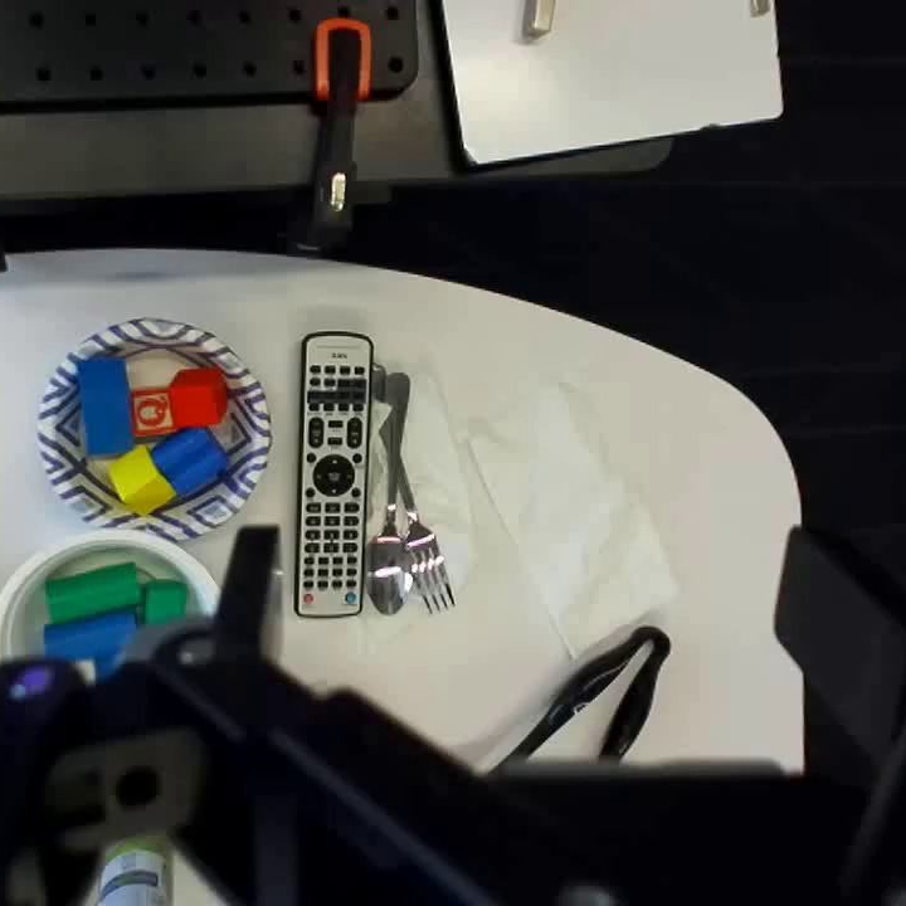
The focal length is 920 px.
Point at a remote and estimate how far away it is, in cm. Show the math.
Pixel: (339, 354)
Opposite edges: (329, 616), (337, 332)
Span in pixels = sqrt((337 - 329)^2 + (616 - 332)^2) = 284 px
Physical span ≈ 20.5 cm
Distance = focal length * physical span / span in pixels = 920 * 20.5 / 284 = 66.4 cm
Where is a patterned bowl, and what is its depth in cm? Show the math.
Pixel: (160, 347)
Opposite edges: (40, 404), (268, 450)
Span in pixels = sqrt((268 - 40)^2 + (450 - 404)^2) = 233 px
Physical span ≈ 15.2 cm
Distance = focal length * physical span / span in pixels = 920 * 15.2 / 233 = 60.0 cm
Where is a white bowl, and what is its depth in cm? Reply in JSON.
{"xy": [98, 549], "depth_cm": 62.1}
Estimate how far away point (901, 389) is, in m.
1.676
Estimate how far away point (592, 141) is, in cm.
56.2
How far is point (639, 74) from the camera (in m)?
0.561
